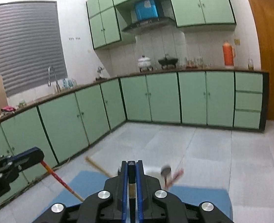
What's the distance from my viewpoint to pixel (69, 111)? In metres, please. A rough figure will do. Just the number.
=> 1.59
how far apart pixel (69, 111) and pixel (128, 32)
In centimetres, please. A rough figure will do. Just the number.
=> 157
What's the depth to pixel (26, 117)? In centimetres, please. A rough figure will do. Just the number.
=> 117
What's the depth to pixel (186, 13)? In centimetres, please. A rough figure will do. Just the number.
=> 158
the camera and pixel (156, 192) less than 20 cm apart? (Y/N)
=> Y
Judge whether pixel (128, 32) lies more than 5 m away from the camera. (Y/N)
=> N
